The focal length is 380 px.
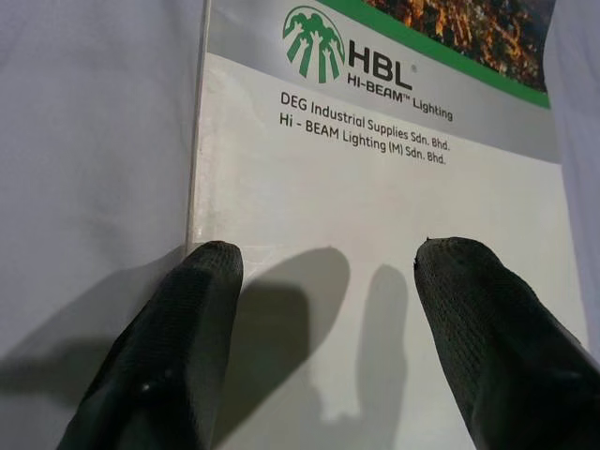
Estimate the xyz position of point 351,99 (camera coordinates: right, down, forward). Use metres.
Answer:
(0.018, -0.047, 0.142)

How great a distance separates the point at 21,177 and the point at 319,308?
9.0 centimetres

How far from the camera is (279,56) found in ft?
0.42

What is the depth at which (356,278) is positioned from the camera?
0.433 feet

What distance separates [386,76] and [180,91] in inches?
3.30

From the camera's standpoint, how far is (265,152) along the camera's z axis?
12.1cm

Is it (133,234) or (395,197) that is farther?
(395,197)

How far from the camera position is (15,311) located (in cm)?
8.7

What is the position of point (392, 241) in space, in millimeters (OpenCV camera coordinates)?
(34, 7, 144)

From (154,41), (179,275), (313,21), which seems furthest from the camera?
(313,21)

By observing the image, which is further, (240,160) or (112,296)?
(240,160)

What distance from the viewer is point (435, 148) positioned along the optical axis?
16.3cm

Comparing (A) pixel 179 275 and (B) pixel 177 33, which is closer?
(A) pixel 179 275

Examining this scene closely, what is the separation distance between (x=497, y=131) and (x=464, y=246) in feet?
0.41

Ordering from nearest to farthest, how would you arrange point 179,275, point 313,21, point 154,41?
point 179,275 < point 154,41 < point 313,21

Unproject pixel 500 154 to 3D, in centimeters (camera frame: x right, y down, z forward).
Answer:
(9.6, -3.4, 18.4)

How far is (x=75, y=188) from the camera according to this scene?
0.318ft

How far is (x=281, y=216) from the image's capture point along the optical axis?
0.12 metres

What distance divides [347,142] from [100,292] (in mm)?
93

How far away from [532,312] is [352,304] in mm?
71

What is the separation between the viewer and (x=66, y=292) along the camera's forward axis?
92mm

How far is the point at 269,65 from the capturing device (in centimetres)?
12.6

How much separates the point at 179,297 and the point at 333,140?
0.267 feet
